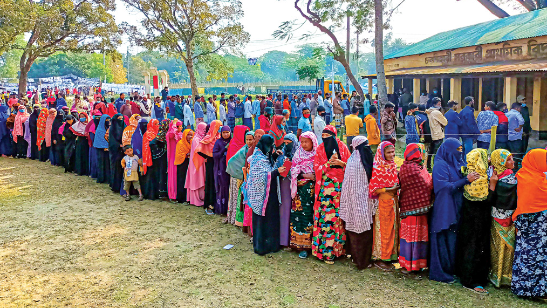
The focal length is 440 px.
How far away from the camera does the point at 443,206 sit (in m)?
4.07

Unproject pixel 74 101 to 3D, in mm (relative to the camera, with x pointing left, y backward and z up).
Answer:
(7116, -15884, 1892)

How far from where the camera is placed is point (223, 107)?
1611cm

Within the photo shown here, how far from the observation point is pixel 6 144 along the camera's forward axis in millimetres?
12156

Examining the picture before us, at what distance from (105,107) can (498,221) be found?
12.8m

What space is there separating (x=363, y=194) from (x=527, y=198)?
1424 millimetres

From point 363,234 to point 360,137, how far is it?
98cm

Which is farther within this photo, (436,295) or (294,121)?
(294,121)

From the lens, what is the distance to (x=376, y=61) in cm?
1374

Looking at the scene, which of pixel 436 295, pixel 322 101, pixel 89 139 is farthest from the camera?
pixel 322 101

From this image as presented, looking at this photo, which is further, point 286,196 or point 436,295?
point 286,196

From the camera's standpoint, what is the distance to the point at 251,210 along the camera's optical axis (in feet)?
18.1

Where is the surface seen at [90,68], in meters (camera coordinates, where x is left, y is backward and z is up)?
(26.65, -64.76, 12.44)

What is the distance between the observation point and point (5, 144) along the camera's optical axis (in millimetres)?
12148

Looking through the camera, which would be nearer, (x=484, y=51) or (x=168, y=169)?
(x=168, y=169)

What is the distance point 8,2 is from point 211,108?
8905 millimetres

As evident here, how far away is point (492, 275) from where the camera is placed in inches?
160

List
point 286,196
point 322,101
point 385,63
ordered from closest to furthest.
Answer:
point 286,196, point 322,101, point 385,63

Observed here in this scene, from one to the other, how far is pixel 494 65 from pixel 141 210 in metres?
10.3

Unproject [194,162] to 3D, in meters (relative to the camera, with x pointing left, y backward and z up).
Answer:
(1.19, -6.70, -0.13)

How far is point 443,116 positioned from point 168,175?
514cm

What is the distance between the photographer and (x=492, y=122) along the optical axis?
26.4 ft

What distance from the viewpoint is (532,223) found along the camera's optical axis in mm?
3740
